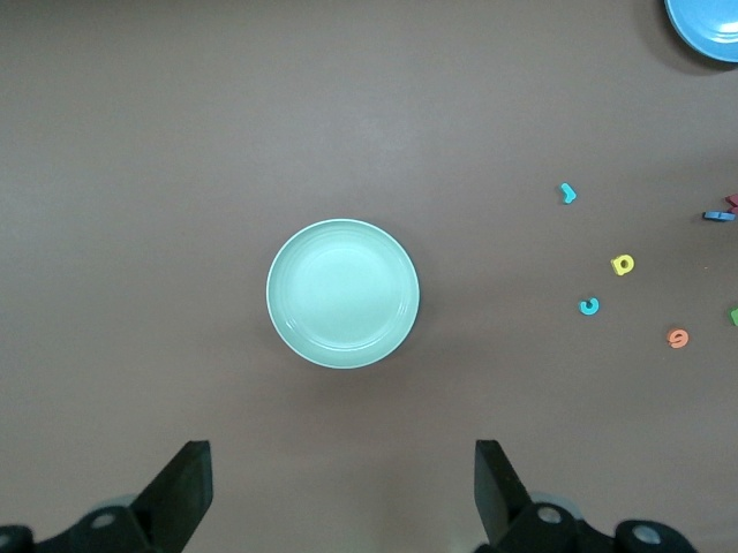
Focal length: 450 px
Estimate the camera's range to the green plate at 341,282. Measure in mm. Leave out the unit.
596
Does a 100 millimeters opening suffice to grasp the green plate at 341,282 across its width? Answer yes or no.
no
